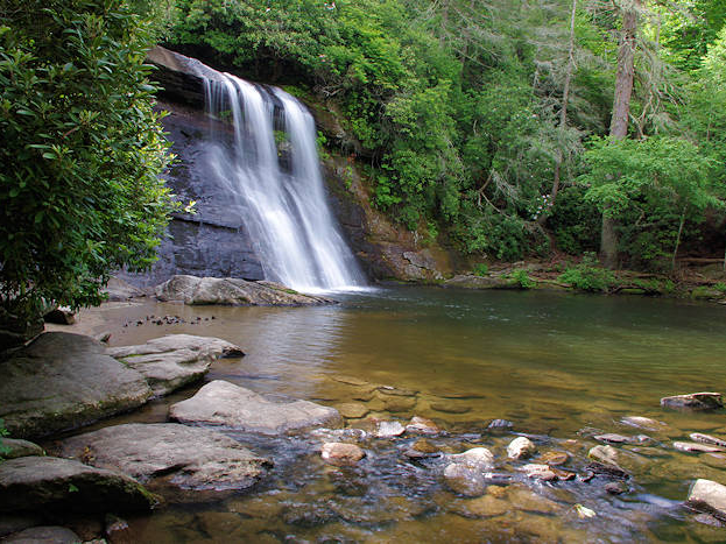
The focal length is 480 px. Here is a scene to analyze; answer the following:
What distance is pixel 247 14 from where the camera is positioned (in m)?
17.4

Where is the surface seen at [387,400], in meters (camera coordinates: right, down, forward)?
(0.24, 1.26, 4.69)

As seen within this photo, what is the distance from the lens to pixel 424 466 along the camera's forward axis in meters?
3.35

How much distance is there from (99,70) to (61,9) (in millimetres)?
472

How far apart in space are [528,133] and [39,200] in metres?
21.9

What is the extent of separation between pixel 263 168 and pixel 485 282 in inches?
374

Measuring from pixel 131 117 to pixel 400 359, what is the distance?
14.3 ft

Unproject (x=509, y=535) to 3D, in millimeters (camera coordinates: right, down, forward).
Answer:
(805, 1444, 2601)

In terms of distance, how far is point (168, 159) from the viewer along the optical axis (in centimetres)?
544

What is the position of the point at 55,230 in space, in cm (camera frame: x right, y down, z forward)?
(-186, -25, 291)

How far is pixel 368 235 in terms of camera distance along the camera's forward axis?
18014mm

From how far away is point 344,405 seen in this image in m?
4.47

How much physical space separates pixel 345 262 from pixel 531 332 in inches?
317

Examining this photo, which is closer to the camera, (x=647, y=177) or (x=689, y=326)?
(x=689, y=326)

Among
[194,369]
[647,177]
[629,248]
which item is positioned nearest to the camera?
[194,369]

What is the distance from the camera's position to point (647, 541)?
8.46ft

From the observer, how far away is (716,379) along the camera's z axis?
6276 millimetres

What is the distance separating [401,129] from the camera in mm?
18796

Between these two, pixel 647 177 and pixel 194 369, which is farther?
pixel 647 177

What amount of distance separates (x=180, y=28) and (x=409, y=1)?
1228 centimetres

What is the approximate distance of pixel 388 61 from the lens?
19270mm

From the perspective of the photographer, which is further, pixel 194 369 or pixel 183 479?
pixel 194 369

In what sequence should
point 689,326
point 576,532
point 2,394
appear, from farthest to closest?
point 689,326, point 2,394, point 576,532
